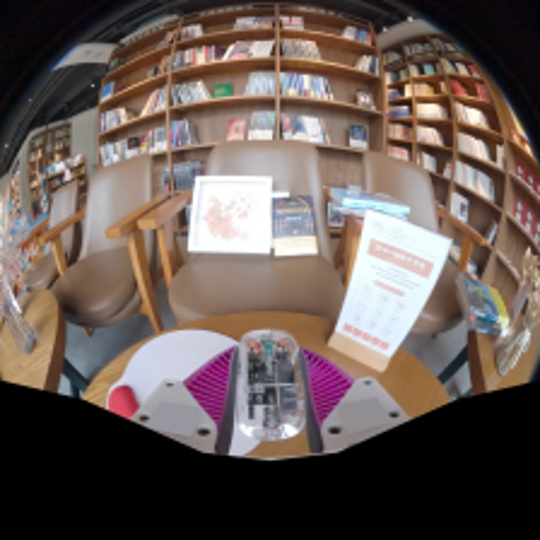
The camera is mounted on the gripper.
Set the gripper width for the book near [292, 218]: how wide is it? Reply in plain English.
The width across the book near [292, 218] works out to 14.8 cm.

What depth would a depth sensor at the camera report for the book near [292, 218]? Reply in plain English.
Measured from the camera, the book near [292, 218] is 74.1 cm away.

